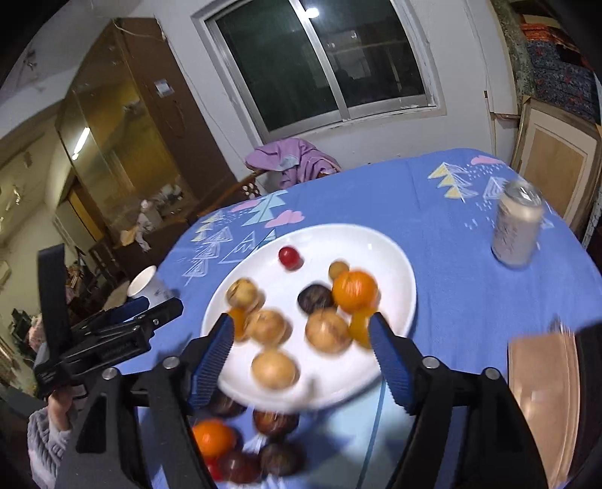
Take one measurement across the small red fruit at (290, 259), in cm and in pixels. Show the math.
True size ≈ 3.8 cm
Endpoints: (282, 247), (297, 269)
Size in pixels = √((297 − 282)² + (269 − 247)²) = 27 px
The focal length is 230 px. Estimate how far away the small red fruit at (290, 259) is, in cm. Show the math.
Depth = focal length × true size ÷ size in pixels = 230 × 3.8 ÷ 27 = 32.4 cm
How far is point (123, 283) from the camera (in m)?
1.557
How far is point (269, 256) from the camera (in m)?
0.352
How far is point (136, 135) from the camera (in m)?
0.969
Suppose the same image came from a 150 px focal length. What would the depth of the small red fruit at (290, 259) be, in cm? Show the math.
Depth = focal length × true size ÷ size in pixels = 150 × 3.8 ÷ 27 = 21.1 cm
